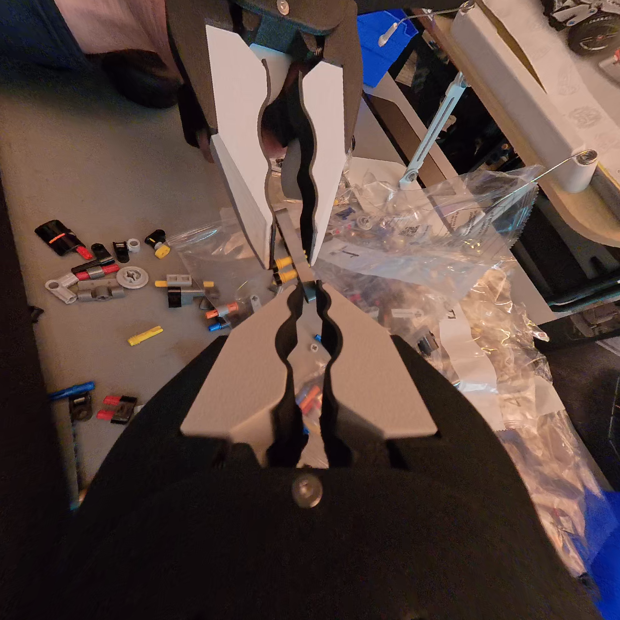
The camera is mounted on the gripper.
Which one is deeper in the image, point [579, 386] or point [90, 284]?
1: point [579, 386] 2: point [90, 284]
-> 1
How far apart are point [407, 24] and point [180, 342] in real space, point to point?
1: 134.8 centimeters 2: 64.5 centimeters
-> 2
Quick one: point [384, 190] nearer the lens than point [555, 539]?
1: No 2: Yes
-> 1
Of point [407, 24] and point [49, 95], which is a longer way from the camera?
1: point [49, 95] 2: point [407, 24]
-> 2
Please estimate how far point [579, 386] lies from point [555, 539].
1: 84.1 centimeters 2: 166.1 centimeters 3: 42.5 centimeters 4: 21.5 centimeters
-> 4
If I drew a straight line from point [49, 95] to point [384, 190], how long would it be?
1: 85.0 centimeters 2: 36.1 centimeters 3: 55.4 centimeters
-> 2
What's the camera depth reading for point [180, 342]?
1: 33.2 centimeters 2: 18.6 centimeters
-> 2
